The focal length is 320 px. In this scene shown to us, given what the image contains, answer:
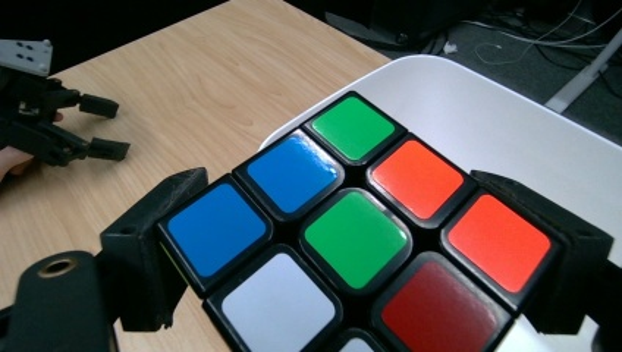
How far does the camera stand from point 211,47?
51.7 centimetres

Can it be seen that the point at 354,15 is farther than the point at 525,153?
Yes

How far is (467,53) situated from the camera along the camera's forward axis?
5.251ft

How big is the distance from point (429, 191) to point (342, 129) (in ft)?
0.08

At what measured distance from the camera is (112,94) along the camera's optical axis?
0.45 meters

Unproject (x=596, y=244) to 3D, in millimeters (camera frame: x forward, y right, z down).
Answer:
(64, 58, 14)

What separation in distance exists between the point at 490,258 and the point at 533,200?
22 millimetres

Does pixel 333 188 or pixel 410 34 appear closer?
pixel 333 188

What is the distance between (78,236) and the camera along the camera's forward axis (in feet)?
1.06

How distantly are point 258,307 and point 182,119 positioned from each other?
0.41 m

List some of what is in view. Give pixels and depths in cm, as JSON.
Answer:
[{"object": "cube", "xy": [355, 235], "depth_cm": 6.7}, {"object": "white tub", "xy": [506, 125], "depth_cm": 23.3}]

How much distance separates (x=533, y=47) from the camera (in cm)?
162.3

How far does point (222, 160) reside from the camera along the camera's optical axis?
0.38 meters

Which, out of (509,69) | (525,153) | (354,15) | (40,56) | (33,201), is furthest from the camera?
(354,15)

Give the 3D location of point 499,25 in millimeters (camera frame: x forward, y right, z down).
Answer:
(1745, 1043, -829)

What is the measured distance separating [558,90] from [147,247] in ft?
6.01

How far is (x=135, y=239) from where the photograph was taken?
0.216ft

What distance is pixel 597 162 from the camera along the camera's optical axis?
0.20 metres
